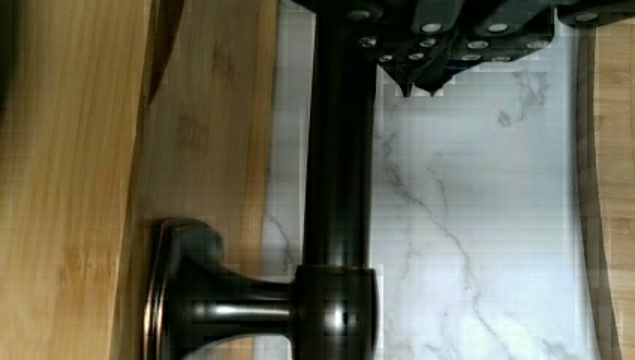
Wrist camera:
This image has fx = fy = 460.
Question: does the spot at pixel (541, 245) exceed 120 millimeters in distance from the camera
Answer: Yes.

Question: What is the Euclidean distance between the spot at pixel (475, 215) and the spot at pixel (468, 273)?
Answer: Straight line: 27 millimeters.

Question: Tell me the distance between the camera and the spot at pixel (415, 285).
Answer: The camera is 215 millimeters from the spot at pixel (415, 285).

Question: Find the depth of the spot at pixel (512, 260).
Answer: Approximately 213 millimeters.

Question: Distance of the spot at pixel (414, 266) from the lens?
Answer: Looks like 217 millimeters.

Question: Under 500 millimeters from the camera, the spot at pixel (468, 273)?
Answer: Yes.

